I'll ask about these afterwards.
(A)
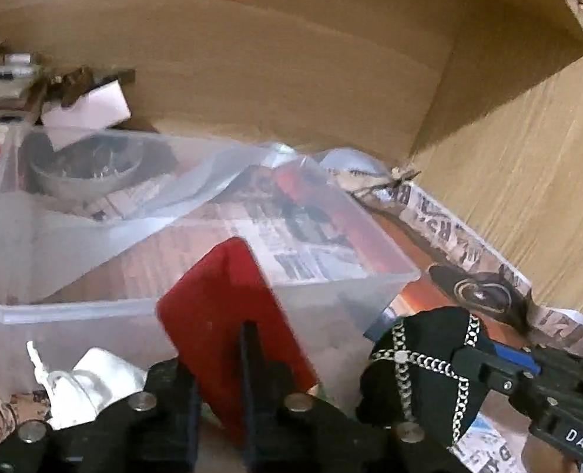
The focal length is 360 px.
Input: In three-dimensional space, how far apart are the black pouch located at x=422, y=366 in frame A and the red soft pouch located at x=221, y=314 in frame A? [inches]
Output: It comes to 5.0 inches.
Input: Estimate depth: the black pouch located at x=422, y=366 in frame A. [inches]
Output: About 7.3 inches from the camera.
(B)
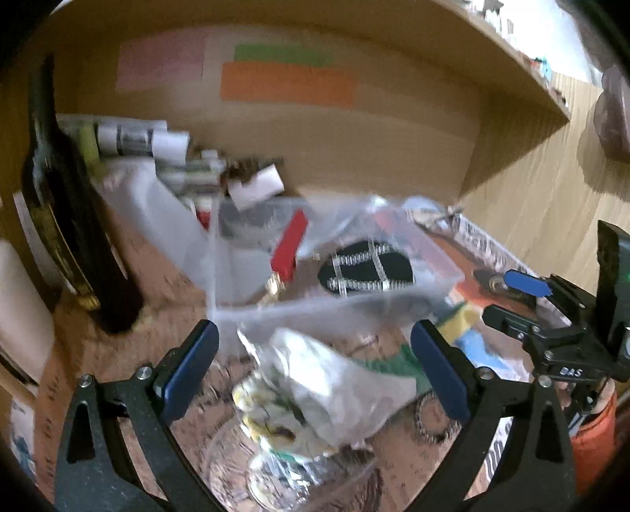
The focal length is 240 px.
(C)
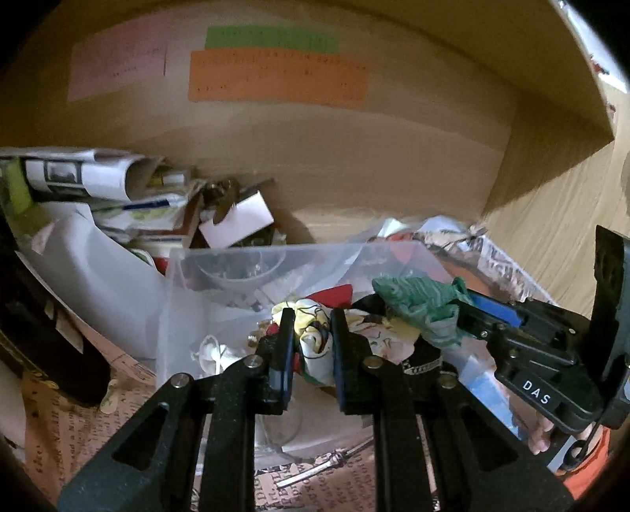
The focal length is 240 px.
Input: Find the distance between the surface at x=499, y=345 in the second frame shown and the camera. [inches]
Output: About 9.0 inches.
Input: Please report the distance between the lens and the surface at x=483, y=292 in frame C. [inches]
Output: It's roughly 12.5 inches from the lens.
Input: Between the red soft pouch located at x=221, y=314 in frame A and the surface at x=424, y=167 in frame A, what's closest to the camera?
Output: The nearer one is the red soft pouch located at x=221, y=314 in frame A.
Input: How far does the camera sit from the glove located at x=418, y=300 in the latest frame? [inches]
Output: 6.1 inches from the camera.
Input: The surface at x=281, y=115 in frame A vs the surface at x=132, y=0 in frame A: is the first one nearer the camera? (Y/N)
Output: N
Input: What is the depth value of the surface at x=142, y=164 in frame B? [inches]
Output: Approximately 7.6 inches.
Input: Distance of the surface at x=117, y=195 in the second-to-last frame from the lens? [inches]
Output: Looks like 6.6 inches.
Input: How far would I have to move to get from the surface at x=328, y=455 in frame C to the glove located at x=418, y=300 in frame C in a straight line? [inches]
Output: About 5.4 inches, straight-line.
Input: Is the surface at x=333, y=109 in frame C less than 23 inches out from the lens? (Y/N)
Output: Y
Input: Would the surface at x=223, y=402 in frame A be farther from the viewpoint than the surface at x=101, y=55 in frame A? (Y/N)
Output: N
